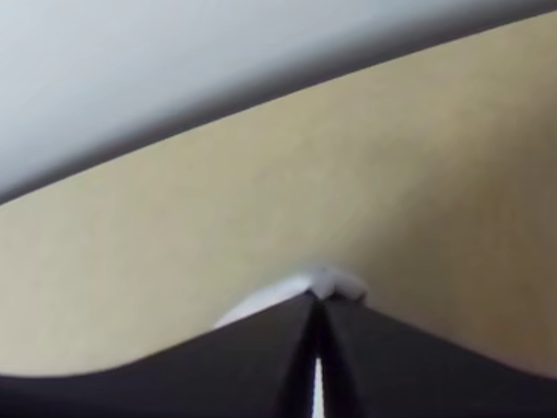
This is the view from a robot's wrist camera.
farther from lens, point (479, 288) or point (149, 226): Point (149, 226)
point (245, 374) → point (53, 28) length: 8.4 inches
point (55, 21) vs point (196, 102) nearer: Point (55, 21)
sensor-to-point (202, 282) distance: 8.3 inches
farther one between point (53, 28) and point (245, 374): Point (53, 28)
